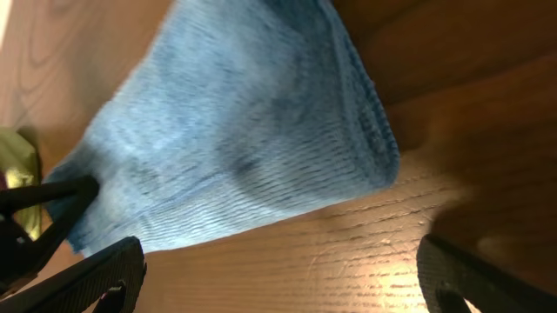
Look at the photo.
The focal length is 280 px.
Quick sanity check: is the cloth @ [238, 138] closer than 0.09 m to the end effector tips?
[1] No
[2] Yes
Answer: 2
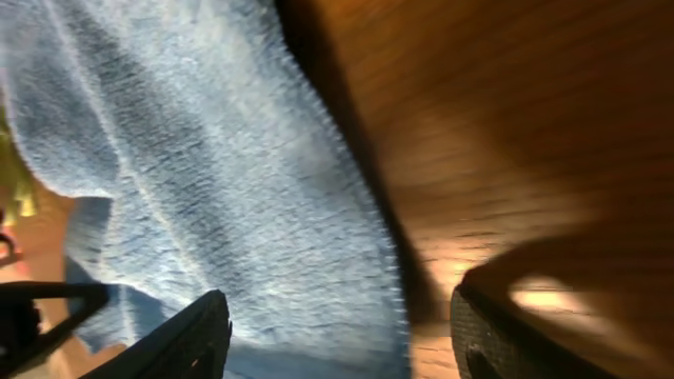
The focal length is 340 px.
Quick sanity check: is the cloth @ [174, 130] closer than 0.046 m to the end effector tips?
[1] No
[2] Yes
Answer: 1
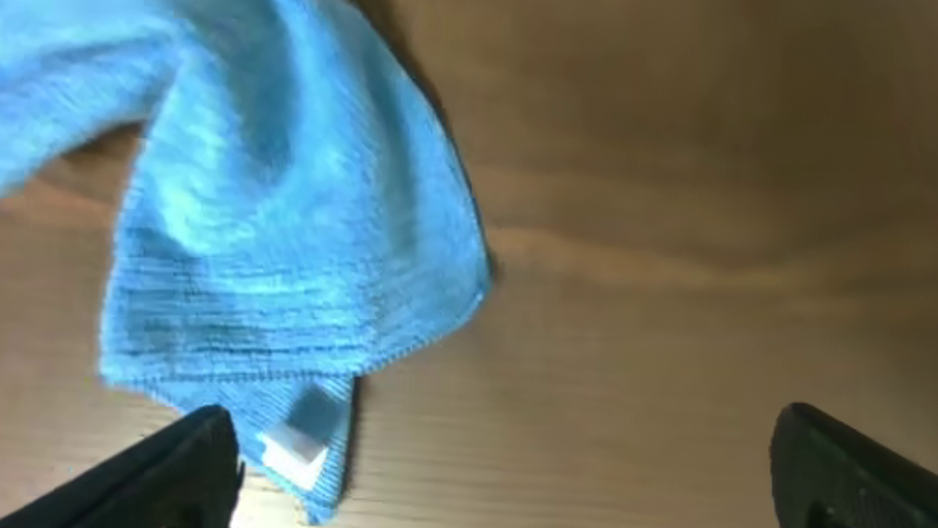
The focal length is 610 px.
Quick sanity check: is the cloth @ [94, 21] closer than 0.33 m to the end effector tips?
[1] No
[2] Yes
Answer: 2
